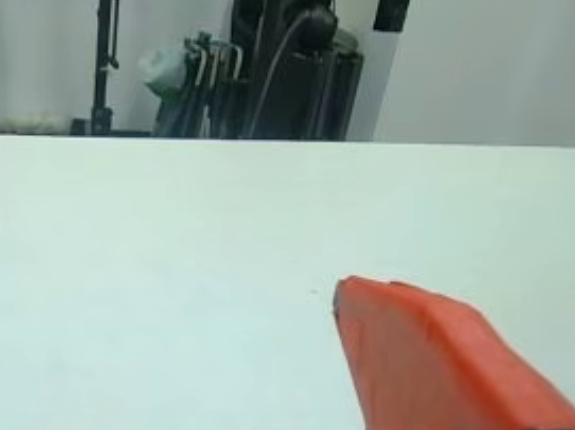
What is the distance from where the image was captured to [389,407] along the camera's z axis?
109 millimetres

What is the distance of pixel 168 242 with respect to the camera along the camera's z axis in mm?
451

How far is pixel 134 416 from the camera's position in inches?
9.55

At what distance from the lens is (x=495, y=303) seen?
434 mm

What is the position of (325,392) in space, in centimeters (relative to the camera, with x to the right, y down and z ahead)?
(1.9, 8.0, 29.3)

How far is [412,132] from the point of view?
2993mm

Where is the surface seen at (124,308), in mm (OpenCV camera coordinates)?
(-87, 49, 341)

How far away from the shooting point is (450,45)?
9.582 feet

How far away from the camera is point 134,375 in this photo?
27.3 cm

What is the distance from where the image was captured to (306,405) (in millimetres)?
278

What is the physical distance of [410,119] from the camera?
2.971 metres

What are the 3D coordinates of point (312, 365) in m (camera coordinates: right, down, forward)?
(0.014, 0.072, 0.316)

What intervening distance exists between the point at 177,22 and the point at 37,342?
109.25 inches
